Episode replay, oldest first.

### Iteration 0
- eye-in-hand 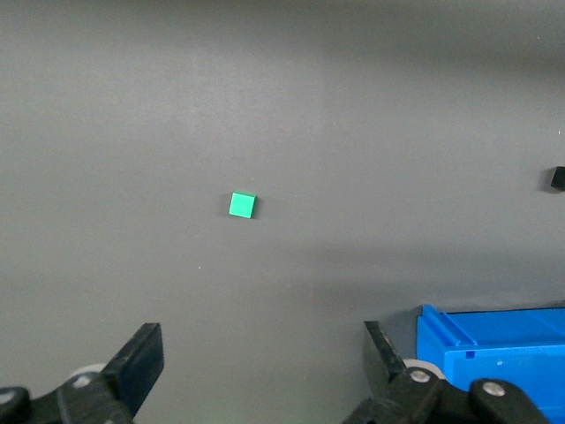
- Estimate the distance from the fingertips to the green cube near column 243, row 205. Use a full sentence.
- Right now, the green cube near column 243, row 205 is 41.0 cm from the gripper tips.

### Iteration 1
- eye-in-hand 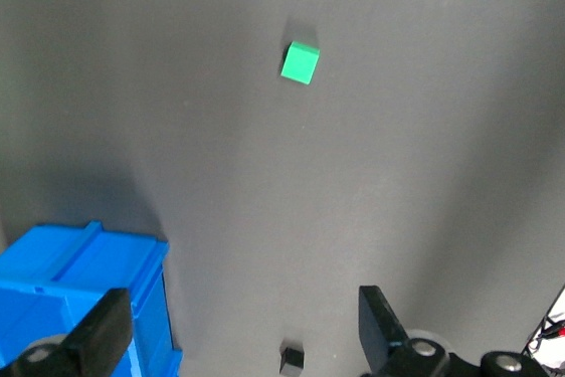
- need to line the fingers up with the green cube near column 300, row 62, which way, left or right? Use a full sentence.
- To line up with the green cube near column 300, row 62, the gripper must shift right.
